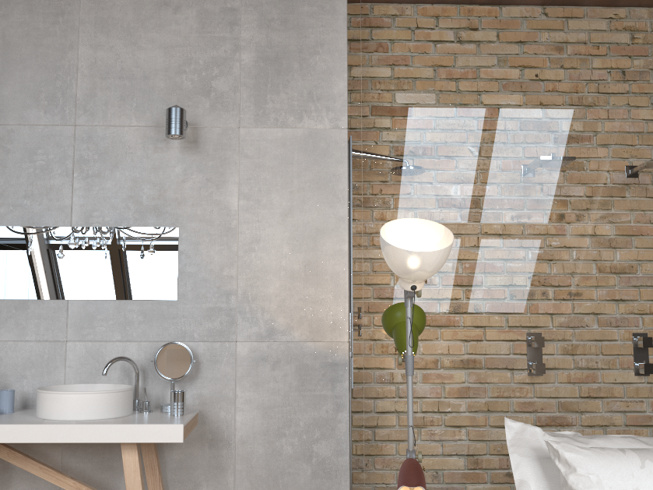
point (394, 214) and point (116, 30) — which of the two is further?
point (116, 30)

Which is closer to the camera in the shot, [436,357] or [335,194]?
[436,357]

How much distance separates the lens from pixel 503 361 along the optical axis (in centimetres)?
297

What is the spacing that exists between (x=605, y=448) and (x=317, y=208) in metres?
1.80

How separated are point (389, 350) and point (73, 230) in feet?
5.79

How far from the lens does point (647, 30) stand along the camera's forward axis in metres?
3.19

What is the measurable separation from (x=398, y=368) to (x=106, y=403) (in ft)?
4.28

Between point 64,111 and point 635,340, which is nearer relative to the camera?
point 635,340

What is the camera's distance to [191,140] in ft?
11.9

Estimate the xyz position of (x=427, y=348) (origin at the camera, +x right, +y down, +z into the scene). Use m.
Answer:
(0.43, 0.44, 2.95)

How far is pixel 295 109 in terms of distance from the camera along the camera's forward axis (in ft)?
12.1

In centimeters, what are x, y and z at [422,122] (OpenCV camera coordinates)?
(42, -54, 307)

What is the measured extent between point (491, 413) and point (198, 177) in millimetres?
1865

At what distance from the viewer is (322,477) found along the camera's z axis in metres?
3.48

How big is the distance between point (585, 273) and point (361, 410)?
1.53 meters

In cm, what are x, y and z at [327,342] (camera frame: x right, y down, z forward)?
(0, 50, 356)

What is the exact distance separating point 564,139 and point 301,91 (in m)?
1.38

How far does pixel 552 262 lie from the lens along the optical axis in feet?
9.95

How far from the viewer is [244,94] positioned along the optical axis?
3.69 metres

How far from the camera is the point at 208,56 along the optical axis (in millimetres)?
3696

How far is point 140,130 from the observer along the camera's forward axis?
11.9 feet
